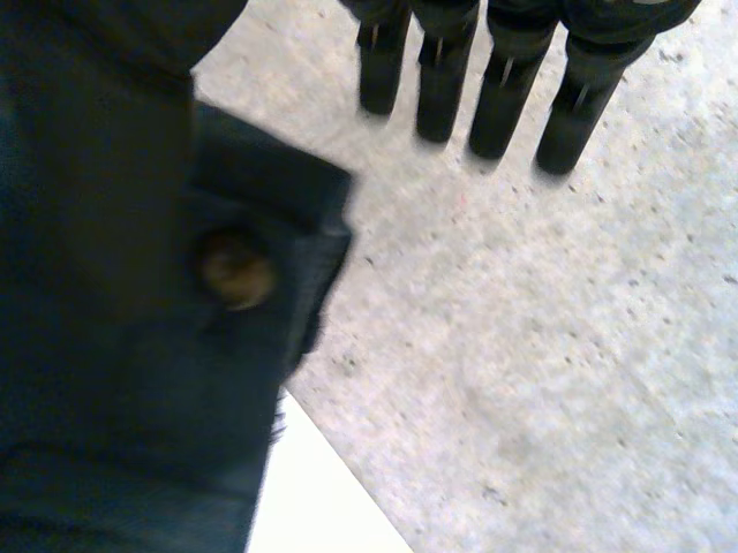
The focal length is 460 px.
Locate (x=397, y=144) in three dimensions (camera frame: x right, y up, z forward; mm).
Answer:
(37, 149, 529)

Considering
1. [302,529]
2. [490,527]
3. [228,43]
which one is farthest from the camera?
[228,43]

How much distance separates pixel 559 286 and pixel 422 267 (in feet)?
0.491

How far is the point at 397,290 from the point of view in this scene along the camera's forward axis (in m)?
0.515

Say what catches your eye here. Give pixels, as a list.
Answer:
- brown button (236,271)

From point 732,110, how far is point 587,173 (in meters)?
0.164

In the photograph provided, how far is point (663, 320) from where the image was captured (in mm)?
475

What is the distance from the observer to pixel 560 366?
485 mm

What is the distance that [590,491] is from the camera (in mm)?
471

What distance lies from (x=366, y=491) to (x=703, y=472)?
1.143ft

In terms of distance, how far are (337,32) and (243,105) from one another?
0.144m

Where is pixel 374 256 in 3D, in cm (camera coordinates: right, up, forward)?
(1.0, 1.9, 52.2)

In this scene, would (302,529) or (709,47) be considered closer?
(302,529)

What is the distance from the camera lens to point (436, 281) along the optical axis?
51.0 centimetres

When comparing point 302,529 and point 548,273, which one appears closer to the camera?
point 302,529

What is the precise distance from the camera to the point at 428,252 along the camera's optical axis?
51.4cm

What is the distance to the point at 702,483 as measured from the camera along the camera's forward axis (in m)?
0.458

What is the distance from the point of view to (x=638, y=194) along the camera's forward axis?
1.605 ft
